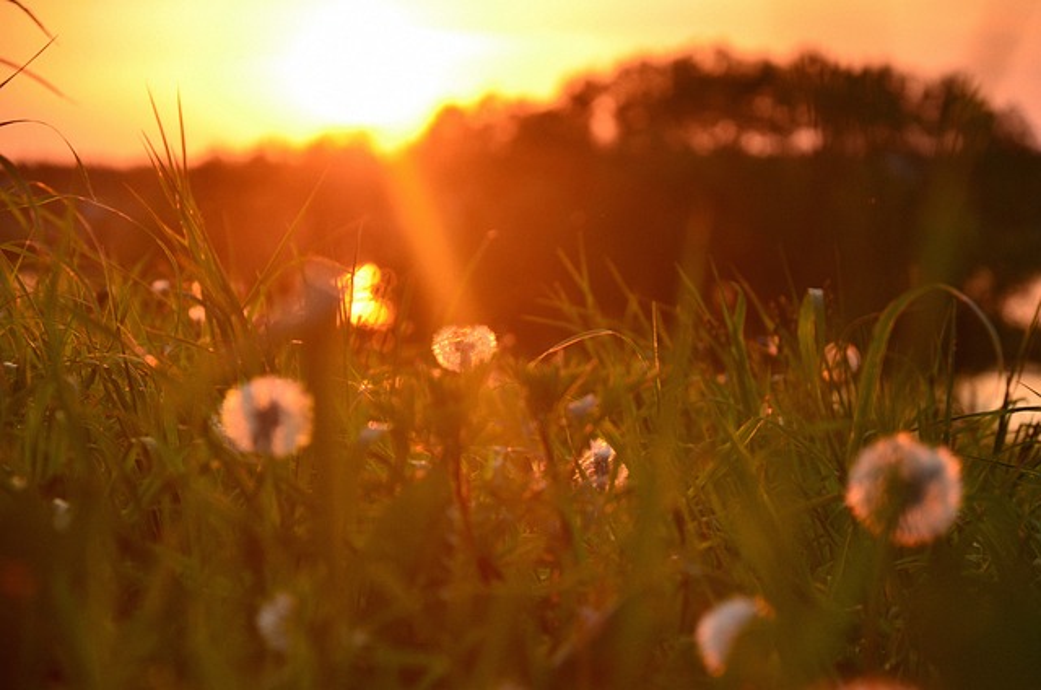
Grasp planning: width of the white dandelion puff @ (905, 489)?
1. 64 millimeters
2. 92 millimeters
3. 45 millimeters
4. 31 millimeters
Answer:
3
